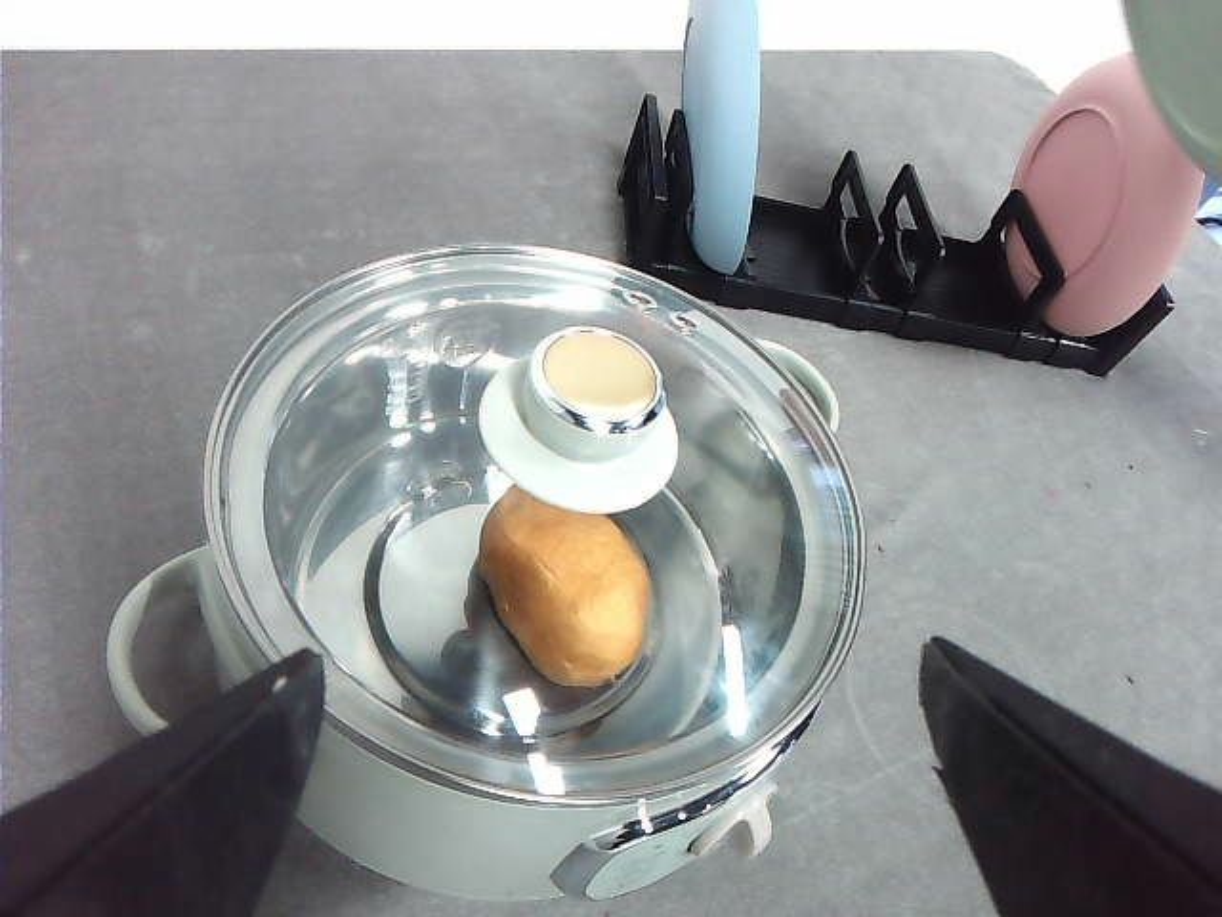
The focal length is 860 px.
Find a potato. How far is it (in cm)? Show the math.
Location: (566, 577)
Opposite edges: (505, 495), (627, 666)
Size in the image = sqrt((627 - 505)^2 + (666 - 495)^2) = 210 px
Physical size ≈ 8.7 cm
Distance = focal length * physical size / size in the image = 860 * 8.7 / 210 = 35.6 cm
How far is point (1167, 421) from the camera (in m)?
0.700
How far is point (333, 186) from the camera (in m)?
0.606
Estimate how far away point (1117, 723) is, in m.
0.505
